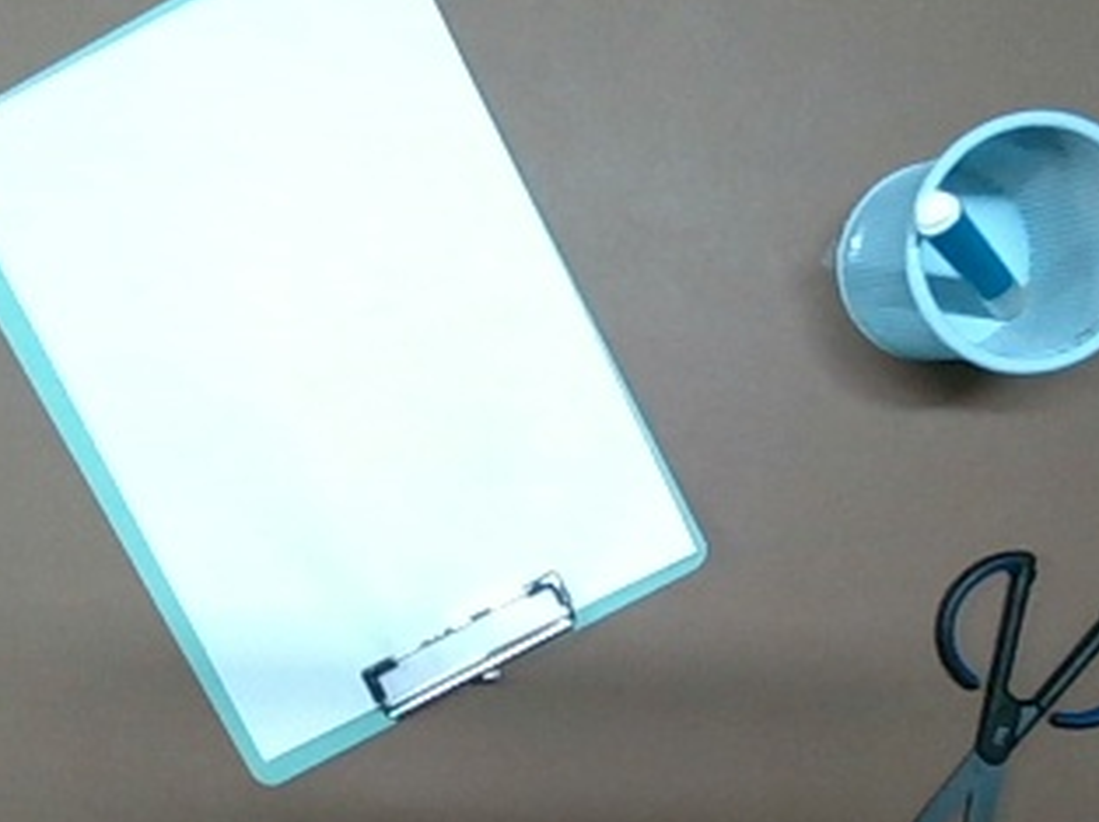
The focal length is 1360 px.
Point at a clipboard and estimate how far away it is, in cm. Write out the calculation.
Pixel: (253, 239)
Endpoints: (139, 19), (496, 673)
Size in the image = √((496 − 139)² + (673 − 19)²) = 745 px
Actual size ≈ 30.9 cm
Depth = focal length × actual size / size in the image = 1360 × 30.9 / 745 = 56.4 cm
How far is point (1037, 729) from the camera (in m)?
0.59
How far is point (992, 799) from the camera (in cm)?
59.7
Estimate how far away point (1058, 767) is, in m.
0.60
